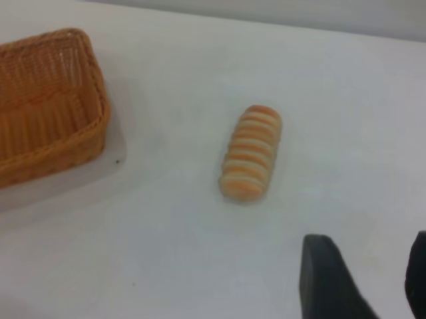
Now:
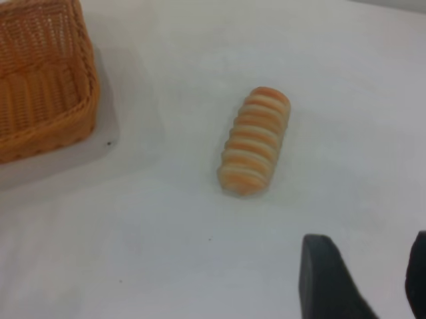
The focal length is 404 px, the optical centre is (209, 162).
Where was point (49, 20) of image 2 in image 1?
[61, 54]
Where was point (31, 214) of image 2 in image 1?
[47, 227]
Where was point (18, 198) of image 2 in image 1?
[35, 214]
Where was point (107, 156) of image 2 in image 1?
[116, 173]
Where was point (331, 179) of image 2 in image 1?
[323, 185]
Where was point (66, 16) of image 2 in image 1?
[76, 50]
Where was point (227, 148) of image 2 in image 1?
[226, 159]
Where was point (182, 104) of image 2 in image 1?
[183, 124]
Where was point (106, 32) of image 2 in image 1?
[111, 65]
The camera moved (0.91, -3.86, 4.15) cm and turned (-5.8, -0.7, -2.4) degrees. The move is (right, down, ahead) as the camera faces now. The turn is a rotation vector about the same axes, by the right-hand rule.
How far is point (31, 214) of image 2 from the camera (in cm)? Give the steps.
Same point in image 1: (47, 227)
Lens distortion: small
Corrected for the turn = (47, 227) rotated by (5.8, 0.7, 2.4) degrees = (53, 179)
Shift in y = 179 - 214 = -35 px
Pixels from centre = 179 - 162 = 17 px
Depth = (focal length * move down - pixels from centre * move ahead) / shift = (404 * (-3.86) - 17 * 4.15) / (-35) = (-1559.44 - 70.55) / (-35) = -1629.99 / (-35) = 46.6 cm
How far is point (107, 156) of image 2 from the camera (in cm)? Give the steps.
Same point in image 1: (116, 173)
Lens distortion: small
Corrected for the turn = (116, 173) rotated by (5.8, 0.7, 2.4) degrees = (121, 128)
Shift in y = 128 - 156 = -28 px
Pixels from centre = 128 - 162 = -34 px
Depth = (focal length * move down - pixels from centre * move ahead) / shift = (404 * (-3.86) - (-34) * 4.15) / (-28) = (-1559.44 - (-141.1)) / (-28) = -1418.34 / (-28) = 50.7 cm
